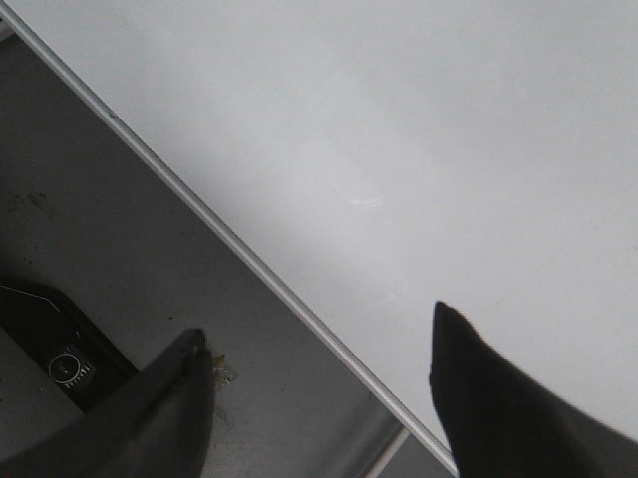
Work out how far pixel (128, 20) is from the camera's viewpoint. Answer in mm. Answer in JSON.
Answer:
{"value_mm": 414}
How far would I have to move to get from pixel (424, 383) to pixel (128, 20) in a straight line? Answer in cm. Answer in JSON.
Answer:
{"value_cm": 40}
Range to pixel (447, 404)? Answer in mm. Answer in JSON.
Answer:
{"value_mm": 104}
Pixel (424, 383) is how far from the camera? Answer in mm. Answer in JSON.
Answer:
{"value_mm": 436}
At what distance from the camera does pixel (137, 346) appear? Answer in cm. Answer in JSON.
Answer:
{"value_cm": 108}
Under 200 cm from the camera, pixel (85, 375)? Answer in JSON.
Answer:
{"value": true}
